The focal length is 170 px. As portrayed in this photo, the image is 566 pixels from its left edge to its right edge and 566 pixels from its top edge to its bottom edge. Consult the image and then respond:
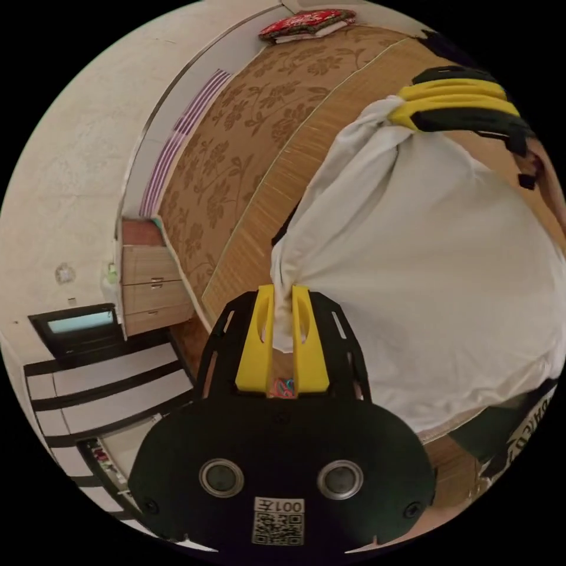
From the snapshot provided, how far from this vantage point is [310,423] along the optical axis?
44mm

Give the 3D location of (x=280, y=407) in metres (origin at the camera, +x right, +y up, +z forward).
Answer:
(-0.002, -0.041, 0.048)

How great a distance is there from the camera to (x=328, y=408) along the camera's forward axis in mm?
48

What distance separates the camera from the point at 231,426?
42 millimetres

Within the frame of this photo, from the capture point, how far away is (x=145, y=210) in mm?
930

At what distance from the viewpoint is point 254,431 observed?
0.135ft

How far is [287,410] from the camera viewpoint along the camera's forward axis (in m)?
0.048

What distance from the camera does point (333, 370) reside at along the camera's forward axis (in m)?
0.067

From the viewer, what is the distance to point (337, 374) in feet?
0.214

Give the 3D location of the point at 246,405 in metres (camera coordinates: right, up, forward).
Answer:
(-0.014, -0.041, 0.048)

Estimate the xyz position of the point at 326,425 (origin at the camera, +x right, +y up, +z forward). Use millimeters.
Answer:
(13, -46, 43)

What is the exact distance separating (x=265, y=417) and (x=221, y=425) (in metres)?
0.015

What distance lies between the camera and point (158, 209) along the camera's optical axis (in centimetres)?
95.7
